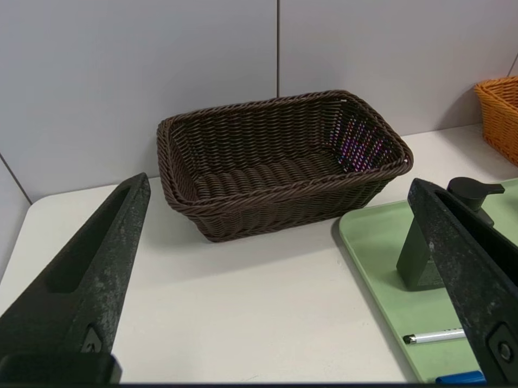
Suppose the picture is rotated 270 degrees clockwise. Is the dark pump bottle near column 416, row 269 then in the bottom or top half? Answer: top
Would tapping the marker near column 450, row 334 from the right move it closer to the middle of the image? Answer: yes
